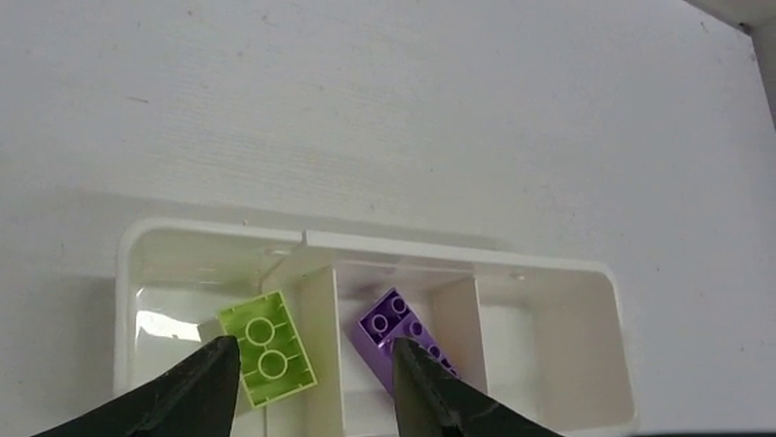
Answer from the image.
Relative to the white container tray seen at column 526, row 327, is steering to the left a move toward or away from it? Answer in JSON.

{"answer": "away from"}

Panning which way, right or left, would be sensible if you want the white container tray seen at column 526, row 327 centred in the shot? Answer in JSON.

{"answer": "right"}

